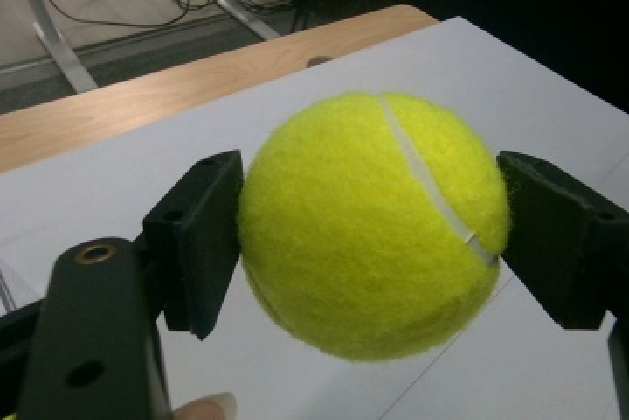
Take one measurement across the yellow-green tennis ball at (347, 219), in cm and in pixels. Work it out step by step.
Actual span ≈ 6.5 cm
Endpoints: (241, 194), (498, 256)
Apparent span = √((498 − 241)² + (256 − 194)²) = 264 px
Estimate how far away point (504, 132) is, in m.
0.407
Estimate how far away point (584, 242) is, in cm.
7.7
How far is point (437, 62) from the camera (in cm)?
47.9
